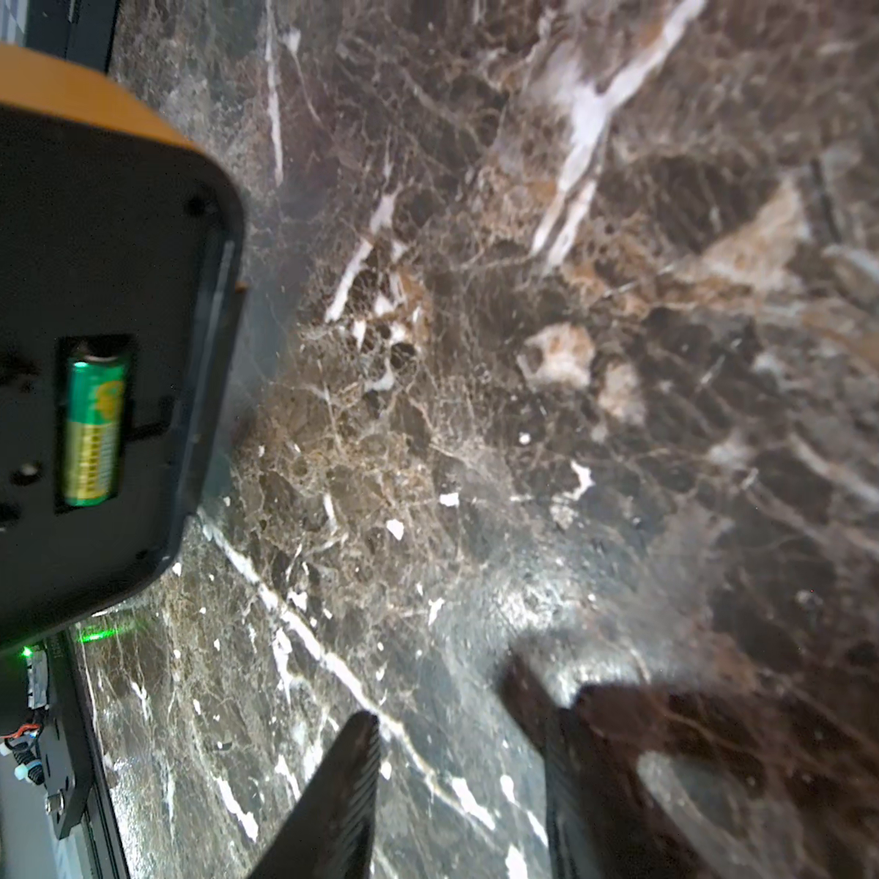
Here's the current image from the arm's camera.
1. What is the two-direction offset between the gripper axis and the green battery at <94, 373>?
89 mm to the left, 50 mm up
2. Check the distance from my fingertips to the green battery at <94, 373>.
About 114 mm
